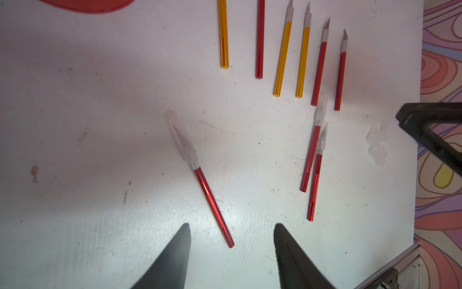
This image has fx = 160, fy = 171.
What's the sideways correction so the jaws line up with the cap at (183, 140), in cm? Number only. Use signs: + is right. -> -4.6
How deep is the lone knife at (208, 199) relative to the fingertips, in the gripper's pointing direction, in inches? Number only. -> 2.3
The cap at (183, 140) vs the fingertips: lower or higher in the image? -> higher
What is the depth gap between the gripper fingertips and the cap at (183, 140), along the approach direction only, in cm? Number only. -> 7.6
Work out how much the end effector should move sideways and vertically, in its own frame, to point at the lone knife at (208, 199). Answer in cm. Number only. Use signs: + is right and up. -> [-2.3, -3.2]
